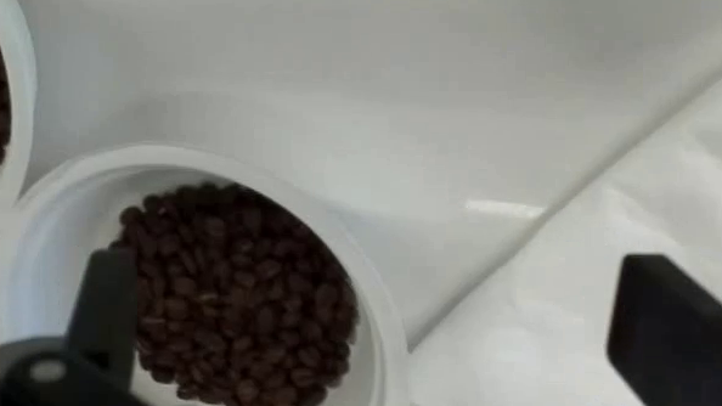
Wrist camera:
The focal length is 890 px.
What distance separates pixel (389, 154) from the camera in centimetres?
31.7 cm.
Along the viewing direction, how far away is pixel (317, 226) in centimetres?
27.1 cm.
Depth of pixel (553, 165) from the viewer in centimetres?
30.9 cm.
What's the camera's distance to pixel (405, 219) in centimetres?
32.6 cm.
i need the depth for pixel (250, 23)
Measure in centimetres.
30.8 cm.
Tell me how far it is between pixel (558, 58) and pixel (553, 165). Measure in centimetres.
3.6 cm.
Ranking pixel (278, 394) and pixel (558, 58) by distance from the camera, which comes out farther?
Pixel (278, 394).
